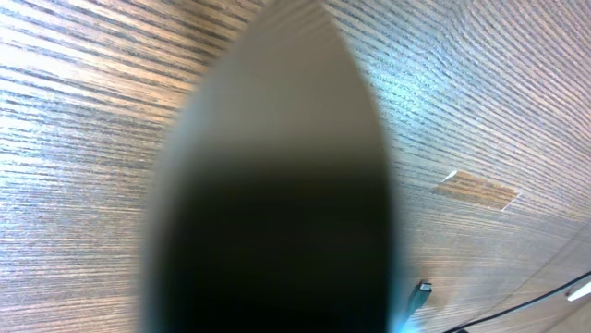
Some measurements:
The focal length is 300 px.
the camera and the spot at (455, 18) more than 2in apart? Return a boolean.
true

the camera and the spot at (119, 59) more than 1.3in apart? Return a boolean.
true

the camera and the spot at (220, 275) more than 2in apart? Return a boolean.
true

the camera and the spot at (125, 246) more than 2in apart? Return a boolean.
true

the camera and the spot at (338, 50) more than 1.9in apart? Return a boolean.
true

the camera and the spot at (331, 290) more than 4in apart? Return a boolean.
true

